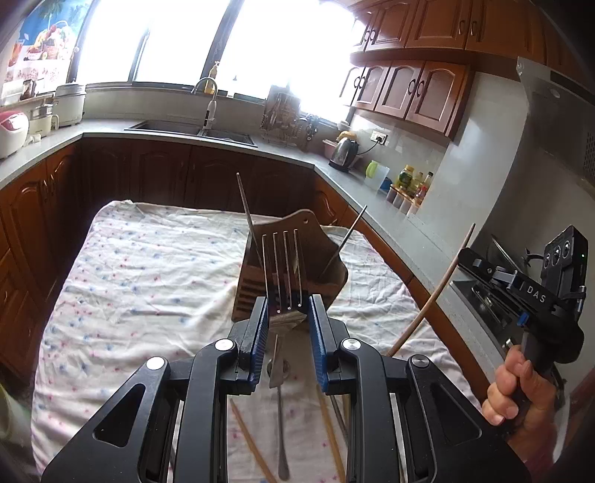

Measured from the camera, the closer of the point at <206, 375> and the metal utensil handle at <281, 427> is the point at <206, 375>.
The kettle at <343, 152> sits 139.3 cm from the camera.
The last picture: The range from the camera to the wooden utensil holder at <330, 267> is 35.4 cm.
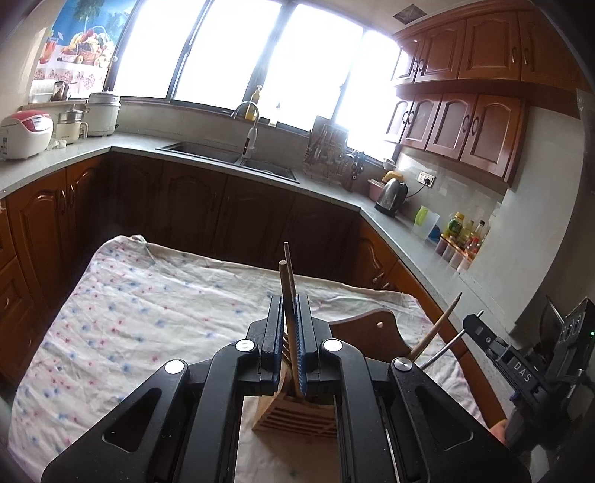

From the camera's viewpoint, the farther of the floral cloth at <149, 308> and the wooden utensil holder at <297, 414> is the floral cloth.
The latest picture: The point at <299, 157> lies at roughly 156.5 cm from the camera.
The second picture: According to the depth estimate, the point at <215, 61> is 133.1 cm from the camera.
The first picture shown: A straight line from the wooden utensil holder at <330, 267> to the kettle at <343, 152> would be 125.8 cm long.
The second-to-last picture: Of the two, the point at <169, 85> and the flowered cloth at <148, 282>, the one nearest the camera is the flowered cloth at <148, 282>.
